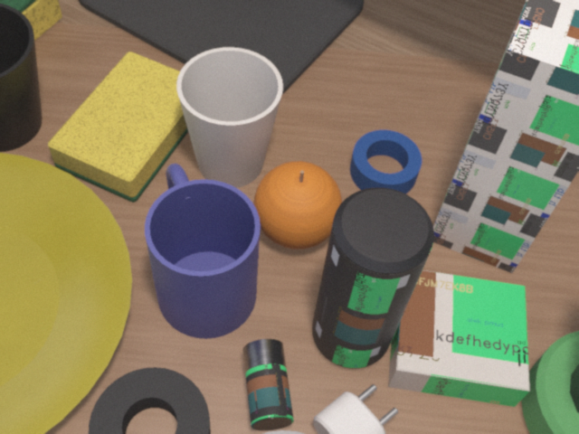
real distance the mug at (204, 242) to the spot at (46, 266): 10.8 cm
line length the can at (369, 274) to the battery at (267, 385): 11.3 cm
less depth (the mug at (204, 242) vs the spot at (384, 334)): the spot at (384, 334)
